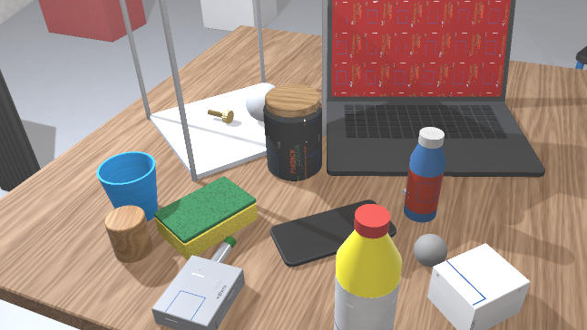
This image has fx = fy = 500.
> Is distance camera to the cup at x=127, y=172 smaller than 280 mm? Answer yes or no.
no
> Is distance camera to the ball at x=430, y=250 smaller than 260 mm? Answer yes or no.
no
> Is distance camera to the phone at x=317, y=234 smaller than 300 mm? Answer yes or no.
no
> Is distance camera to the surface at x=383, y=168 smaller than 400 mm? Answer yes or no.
no
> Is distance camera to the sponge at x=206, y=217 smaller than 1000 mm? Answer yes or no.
yes
